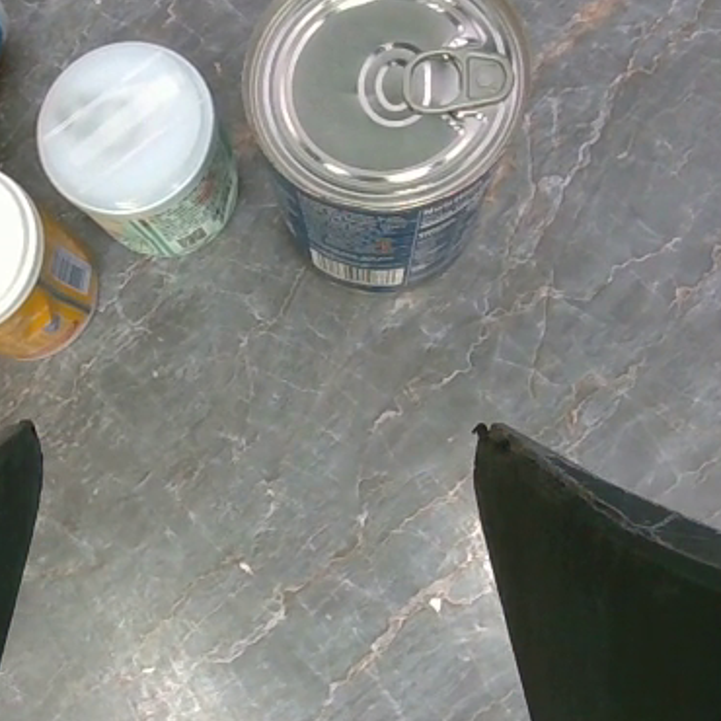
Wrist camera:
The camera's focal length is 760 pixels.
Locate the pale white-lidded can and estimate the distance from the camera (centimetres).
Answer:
(139, 149), 28 cm
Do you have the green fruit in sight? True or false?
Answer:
False.
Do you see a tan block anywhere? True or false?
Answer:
False.
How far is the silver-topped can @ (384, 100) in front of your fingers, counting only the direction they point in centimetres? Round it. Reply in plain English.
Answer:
Still 12 cm.
